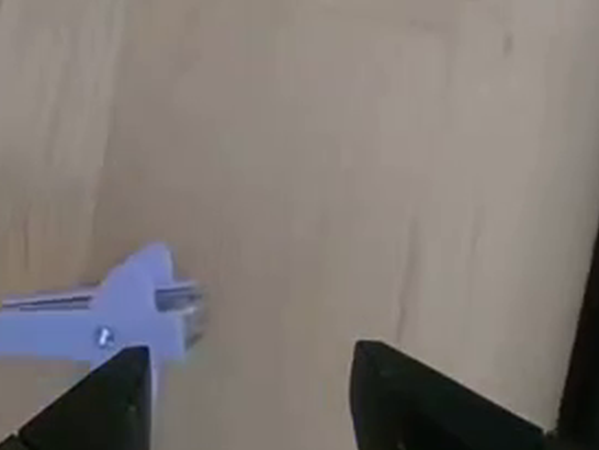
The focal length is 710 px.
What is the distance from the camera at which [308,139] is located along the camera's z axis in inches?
8.11

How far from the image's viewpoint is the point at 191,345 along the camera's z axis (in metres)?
0.195

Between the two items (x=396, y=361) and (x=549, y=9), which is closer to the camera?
(x=396, y=361)

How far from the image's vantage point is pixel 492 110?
8.99 inches

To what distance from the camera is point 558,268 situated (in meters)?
0.242

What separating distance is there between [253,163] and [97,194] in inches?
1.74

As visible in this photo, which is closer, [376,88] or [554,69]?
[376,88]

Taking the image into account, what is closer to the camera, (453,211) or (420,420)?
(420,420)

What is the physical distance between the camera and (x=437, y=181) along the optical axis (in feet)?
0.731

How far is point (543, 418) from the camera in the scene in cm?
24.4

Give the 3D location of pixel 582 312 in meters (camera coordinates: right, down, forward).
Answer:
(0.089, 0.029, 0.246)

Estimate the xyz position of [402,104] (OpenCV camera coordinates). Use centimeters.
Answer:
(2.9, -3.5, 21.7)

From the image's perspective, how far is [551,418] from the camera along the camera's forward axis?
24.6cm

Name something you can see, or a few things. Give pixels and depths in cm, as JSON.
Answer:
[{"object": "staple remover", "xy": [97, 319], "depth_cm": 15.1}]

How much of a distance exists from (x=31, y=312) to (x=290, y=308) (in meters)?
0.077

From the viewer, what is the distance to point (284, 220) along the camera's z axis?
0.205 meters

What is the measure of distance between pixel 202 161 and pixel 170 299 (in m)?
0.053
